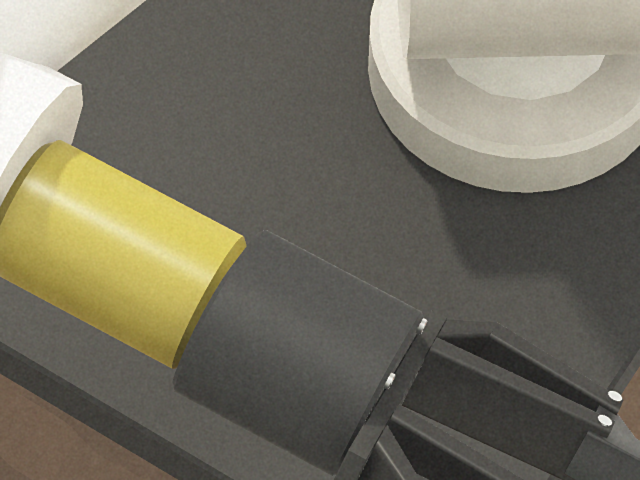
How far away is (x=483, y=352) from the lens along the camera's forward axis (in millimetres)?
752

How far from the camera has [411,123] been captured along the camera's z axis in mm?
1070

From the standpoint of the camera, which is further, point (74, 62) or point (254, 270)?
point (74, 62)

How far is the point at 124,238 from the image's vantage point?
0.706 meters

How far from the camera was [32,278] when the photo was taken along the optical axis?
715mm

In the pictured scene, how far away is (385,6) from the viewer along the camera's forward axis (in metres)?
1.091

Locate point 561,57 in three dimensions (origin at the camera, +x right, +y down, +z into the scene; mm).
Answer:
(103, -78, 1043)

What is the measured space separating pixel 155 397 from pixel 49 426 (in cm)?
105.7

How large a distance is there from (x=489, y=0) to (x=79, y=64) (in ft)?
0.718

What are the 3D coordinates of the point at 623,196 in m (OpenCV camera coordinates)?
(0.134, -0.019, 1.081)

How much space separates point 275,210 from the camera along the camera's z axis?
1.075 meters

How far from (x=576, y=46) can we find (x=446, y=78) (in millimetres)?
75

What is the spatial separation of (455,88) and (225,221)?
0.381 ft

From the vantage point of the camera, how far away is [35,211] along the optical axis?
2.321ft

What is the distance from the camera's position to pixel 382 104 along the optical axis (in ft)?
3.575

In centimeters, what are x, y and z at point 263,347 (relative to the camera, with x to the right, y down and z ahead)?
(-1.6, 3.1, 69.4)

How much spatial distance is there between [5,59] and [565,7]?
13.41 inches

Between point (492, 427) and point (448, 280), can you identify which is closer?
point (492, 427)

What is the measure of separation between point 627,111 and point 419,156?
9.4cm

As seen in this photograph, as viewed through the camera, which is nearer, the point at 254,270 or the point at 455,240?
the point at 254,270

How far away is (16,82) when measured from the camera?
0.708 meters
